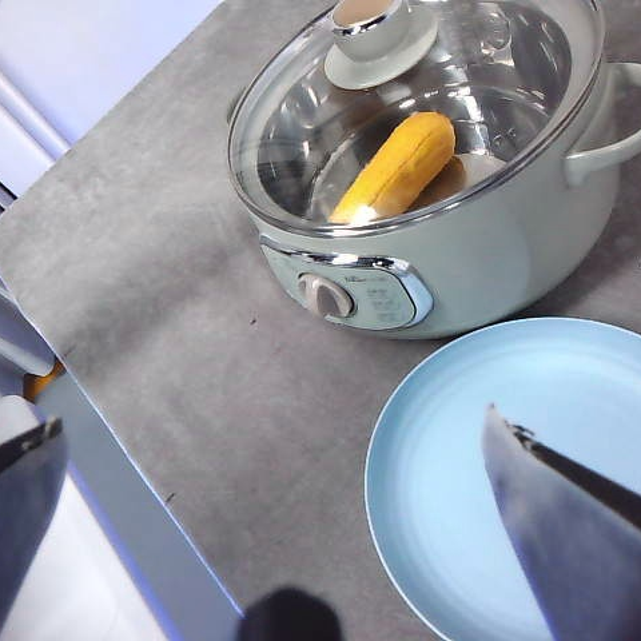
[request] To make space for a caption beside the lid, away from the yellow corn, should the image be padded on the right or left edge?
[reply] right
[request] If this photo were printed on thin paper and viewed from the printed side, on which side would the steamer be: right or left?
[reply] right
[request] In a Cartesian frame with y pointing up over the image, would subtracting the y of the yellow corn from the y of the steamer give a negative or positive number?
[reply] negative
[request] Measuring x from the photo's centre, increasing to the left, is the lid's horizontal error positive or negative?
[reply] negative
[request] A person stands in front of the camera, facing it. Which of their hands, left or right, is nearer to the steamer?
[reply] left
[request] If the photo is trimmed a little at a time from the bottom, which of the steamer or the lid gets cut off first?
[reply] the steamer
